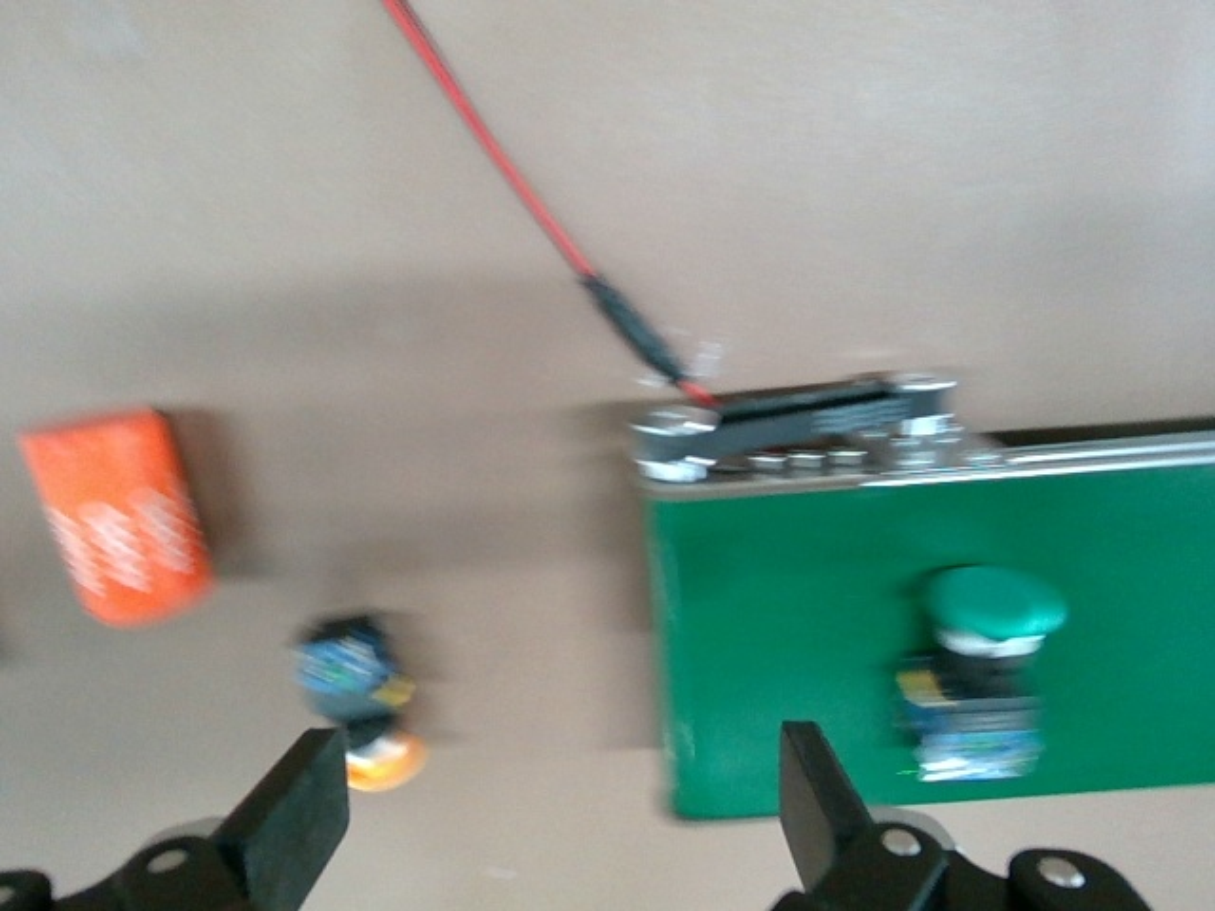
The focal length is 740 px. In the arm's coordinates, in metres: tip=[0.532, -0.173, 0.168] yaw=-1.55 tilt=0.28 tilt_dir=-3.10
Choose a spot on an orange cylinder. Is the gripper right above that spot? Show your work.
Orange cylinder: at (107, 473)
Spot straight below the gripper: (587, 460)
Gap right in the image ≈ -0.187 m
Gap up in the image ≈ 0.013 m
Image right, in the arm's axes = (cos(yaw), sin(yaw)) = (cos(-1.55), sin(-1.55)) = (0.021, -1.000)
Image up, in the arm's axes = (-sin(yaw), cos(yaw)) = (1.000, 0.021)
Move = gap right × image right + gap up × image up = -0.187 × (0.021, -1.000) + 0.013 × (1.000, 0.021) = (0.009, 0.187) m
New position = tip + move = (0.532, -0.173) + (0.009, 0.187) = (0.541, 0.014) m
Length of the move = √(0.009² + 0.187²) = 0.187 m
Lined up (within 0.02 m)? 0.187 ≥ 0.02, so no
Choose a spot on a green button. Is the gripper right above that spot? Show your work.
Green button: at (993, 602)
Spot straight below the gripper: (587, 460)
Gap right in the image ≈ 0.150 m
Gap up in the image ≈ -0.030 m
Image right, in the arm's axes = (cos(yaw), sin(yaw)) = (cos(-1.55), sin(-1.55)) = (0.021, -1.000)
Image up, in the arm's axes = (-sin(yaw), cos(yaw)) = (1.000, 0.021)
Move = gap right × image right + gap up × image up = 0.150 × (0.021, -1.000) + (-0.030) × (1.000, 0.021) = (-0.027, -0.151) m
New position = tip + move = (0.532, -0.173) + (-0.027, -0.151) = (0.505, -0.324) m
Length of the move = √((-0.027)² + (-0.151)²) = 0.153 m
Lined up (within 0.02 m)? 0.153 ≥ 0.02, so no
